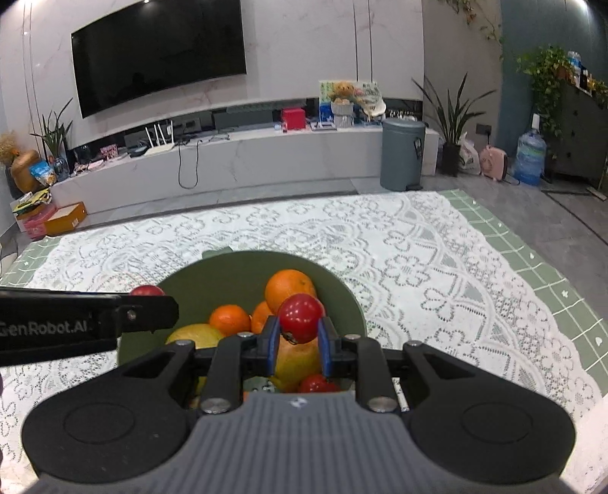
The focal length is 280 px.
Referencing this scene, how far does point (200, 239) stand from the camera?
1.532 ft

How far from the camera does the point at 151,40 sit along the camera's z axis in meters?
1.213

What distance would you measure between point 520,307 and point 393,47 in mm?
1906

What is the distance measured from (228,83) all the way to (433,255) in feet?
5.660

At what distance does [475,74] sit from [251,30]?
164.3 cm

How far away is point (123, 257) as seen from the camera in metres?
0.441

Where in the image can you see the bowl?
[228, 270]

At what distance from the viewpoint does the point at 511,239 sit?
1.357 ft

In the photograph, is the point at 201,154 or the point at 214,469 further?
the point at 201,154

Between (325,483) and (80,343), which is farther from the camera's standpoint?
(80,343)

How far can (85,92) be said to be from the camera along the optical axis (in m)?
1.308

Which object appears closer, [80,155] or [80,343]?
[80,343]

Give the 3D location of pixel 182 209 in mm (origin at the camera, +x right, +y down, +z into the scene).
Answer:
(-683, -266, 1545)

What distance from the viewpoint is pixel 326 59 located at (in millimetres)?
1511

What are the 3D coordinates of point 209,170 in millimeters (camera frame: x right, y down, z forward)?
(-553, -520, 1626)

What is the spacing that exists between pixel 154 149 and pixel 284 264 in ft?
5.824

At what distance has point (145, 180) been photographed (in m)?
1.608

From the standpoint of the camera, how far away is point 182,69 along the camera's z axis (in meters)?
1.380

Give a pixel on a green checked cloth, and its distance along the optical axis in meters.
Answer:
(540,266), 0.345 meters
